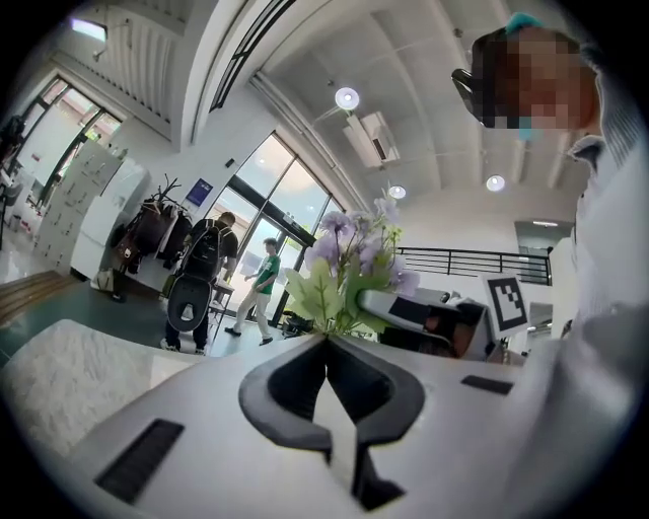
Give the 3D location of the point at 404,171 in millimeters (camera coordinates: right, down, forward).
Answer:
(2749, -2976, 4398)

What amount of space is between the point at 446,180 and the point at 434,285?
366.1 cm

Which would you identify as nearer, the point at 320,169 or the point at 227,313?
the point at 227,313

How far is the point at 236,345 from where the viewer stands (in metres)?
2.007

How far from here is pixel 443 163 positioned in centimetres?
362.6

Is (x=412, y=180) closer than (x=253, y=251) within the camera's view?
No

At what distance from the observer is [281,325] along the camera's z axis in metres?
3.721

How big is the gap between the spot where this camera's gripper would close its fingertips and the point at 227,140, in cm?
368.6

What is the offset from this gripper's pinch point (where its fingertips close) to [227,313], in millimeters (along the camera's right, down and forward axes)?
(-2042, 1107, 2772)

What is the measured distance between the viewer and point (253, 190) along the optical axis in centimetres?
302.2

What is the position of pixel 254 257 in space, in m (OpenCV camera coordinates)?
(-1.532, -0.040, 3.255)

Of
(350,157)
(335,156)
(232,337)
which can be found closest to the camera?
(232,337)

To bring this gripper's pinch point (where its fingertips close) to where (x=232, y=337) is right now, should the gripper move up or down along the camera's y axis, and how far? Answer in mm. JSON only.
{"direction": "down", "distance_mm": 1241}

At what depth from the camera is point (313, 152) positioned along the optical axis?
3692 mm

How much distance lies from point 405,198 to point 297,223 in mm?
4301

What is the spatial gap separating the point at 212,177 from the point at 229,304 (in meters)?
2.541

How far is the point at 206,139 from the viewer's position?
1937mm

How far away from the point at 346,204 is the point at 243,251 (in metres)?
3.651

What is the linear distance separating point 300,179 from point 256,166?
4.370 ft

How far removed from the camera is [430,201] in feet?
15.056

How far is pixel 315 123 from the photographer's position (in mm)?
3199

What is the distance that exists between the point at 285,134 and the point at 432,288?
18.599 feet

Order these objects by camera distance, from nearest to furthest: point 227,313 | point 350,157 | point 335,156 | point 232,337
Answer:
1. point 232,337
2. point 227,313
3. point 335,156
4. point 350,157

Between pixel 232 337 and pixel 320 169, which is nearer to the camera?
pixel 232 337

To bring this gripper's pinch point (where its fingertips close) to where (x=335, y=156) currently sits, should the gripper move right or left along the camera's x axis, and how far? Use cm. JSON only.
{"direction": "right", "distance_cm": 33.6}

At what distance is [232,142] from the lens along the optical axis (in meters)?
2.323

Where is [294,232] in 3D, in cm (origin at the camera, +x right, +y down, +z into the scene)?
(-72.8, -70.7, 390.4)
